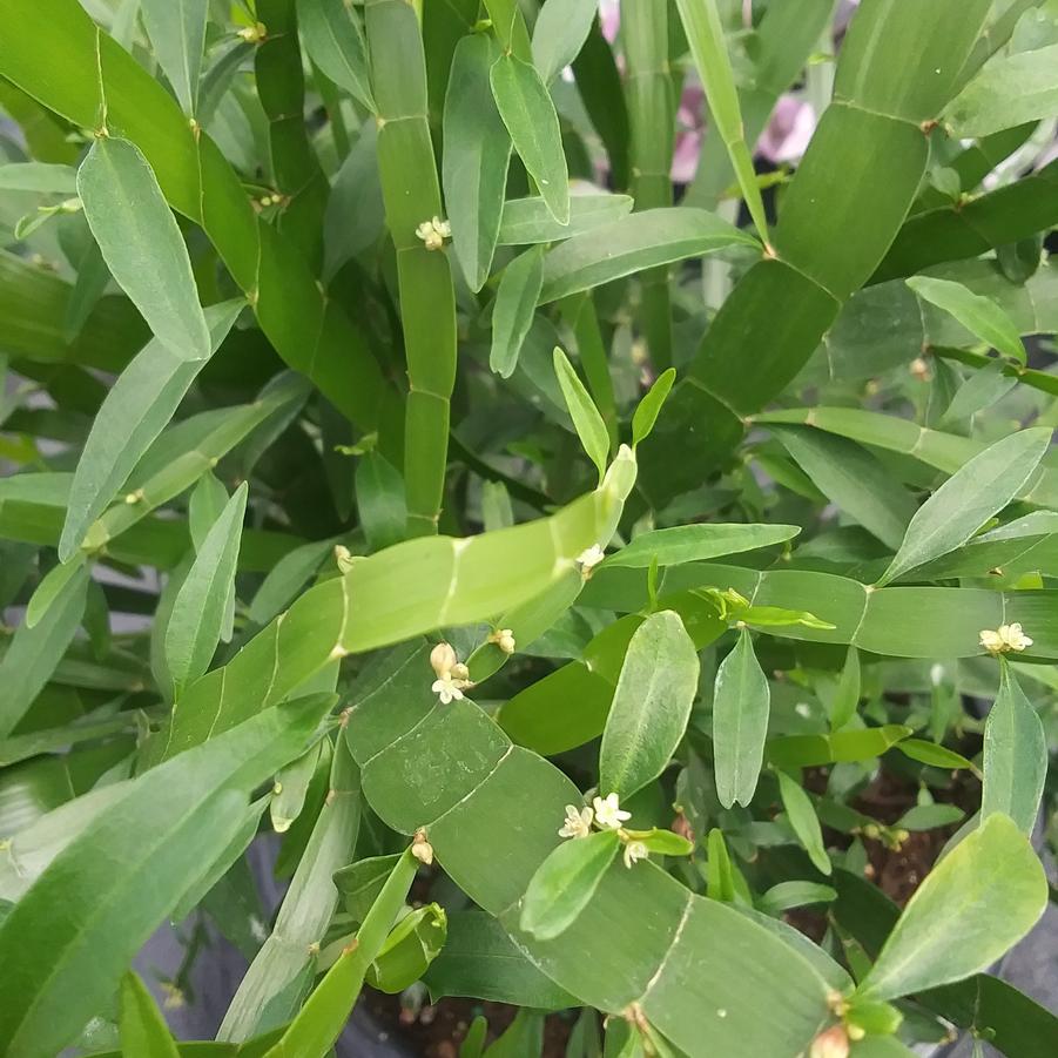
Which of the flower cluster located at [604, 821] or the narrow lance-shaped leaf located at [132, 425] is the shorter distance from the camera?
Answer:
the flower cluster
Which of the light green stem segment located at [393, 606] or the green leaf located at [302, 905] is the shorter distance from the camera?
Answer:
the light green stem segment
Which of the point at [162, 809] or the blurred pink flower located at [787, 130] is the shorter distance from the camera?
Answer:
the point at [162, 809]
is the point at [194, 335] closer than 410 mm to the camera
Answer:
yes
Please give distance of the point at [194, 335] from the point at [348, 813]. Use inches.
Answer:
approx. 4.4 in
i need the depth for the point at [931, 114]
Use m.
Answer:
approx. 0.272 m
